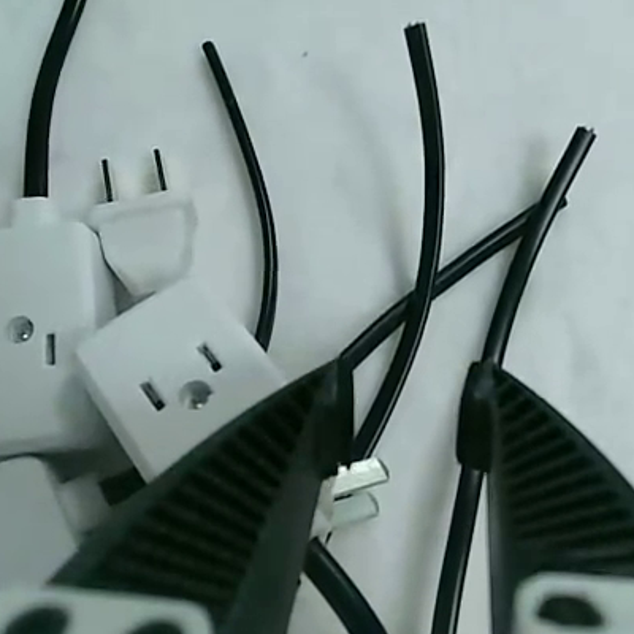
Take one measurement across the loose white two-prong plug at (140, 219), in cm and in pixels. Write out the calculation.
Physical size ≈ 2.2 cm
Edges: (101, 240), (187, 196)
Apparent size = sqrt((187 - 101)^2 + (240 - 196)^2) = 97 px
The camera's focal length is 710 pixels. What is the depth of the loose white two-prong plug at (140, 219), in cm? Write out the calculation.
Depth = focal length * physical size / apparent size = 710 * 2.2 / 97 = 16.1 cm
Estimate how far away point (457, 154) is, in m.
0.192
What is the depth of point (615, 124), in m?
0.198
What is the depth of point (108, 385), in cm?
13.7
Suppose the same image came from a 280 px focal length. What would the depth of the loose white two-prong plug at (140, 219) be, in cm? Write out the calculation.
Depth = focal length * physical size / apparent size = 280 * 2.2 / 97 = 6.4 cm
